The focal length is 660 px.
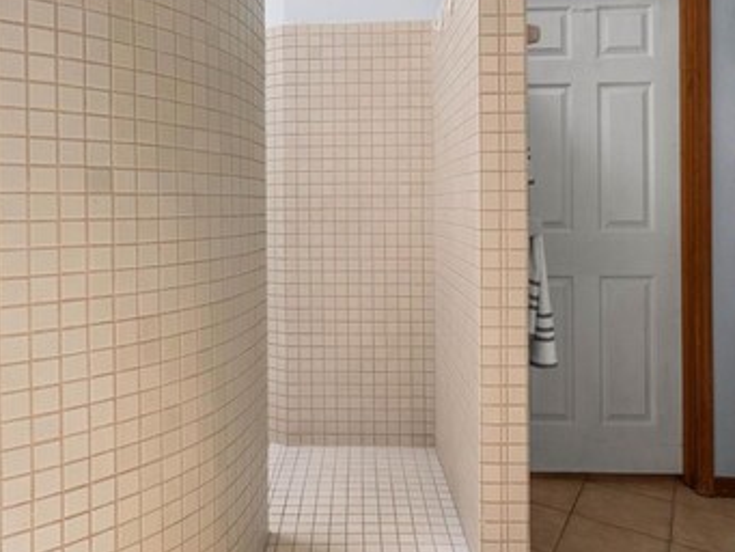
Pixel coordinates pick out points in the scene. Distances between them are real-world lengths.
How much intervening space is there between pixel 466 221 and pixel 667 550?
46.1 inches

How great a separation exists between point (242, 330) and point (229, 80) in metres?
0.54

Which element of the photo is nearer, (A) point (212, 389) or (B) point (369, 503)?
(A) point (212, 389)

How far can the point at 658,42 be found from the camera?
7.71 ft

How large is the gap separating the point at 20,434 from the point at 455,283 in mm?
1136

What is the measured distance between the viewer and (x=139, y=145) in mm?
1120

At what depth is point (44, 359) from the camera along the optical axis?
3.38 ft

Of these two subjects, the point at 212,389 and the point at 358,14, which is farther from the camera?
the point at 358,14

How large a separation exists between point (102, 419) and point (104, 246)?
286 mm

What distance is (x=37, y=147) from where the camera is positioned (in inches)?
39.2

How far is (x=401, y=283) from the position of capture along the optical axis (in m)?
2.33

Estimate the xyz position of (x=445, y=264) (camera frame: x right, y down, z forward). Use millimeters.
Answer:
(231, -41, 2020)

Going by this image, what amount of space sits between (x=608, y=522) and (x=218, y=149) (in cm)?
171

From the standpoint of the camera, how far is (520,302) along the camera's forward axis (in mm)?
1486

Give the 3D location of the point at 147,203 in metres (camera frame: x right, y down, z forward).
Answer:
(-0.39, -0.13, 1.14)

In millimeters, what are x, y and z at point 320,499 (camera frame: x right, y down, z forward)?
(-140, 634, 1965)

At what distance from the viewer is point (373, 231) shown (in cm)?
232

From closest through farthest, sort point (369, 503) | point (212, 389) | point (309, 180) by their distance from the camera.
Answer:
1. point (212, 389)
2. point (369, 503)
3. point (309, 180)

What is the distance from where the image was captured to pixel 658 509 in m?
2.29

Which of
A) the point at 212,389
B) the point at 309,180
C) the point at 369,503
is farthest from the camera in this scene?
the point at 309,180

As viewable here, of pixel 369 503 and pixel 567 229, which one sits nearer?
pixel 369 503

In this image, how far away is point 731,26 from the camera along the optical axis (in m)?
2.25

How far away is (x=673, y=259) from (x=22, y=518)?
86.2 inches
